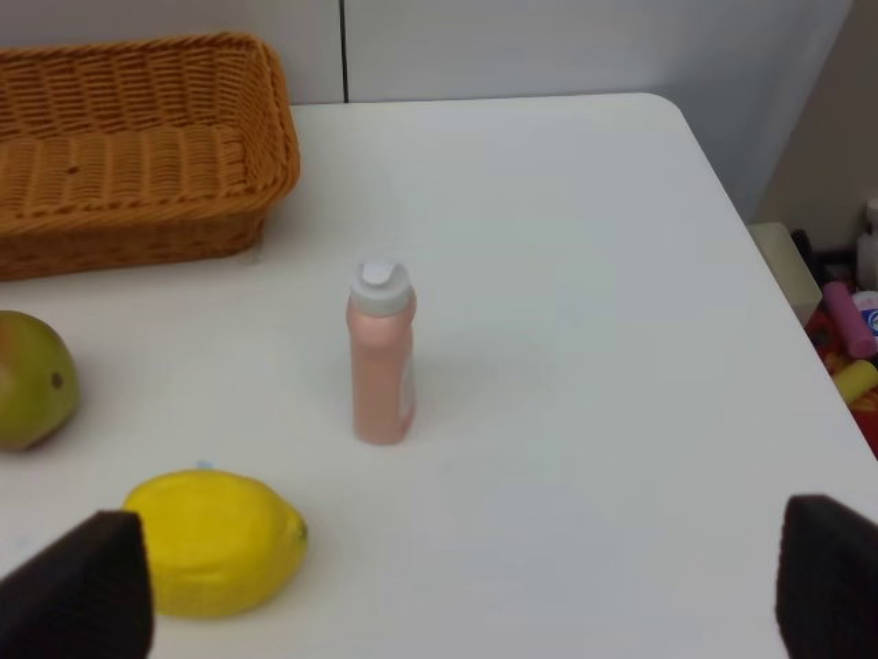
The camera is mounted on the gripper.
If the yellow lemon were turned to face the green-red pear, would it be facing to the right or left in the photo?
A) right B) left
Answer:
B
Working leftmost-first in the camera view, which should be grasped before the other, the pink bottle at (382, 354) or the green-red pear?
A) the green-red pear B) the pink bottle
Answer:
A
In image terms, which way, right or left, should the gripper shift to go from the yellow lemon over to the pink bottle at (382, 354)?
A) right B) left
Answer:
A
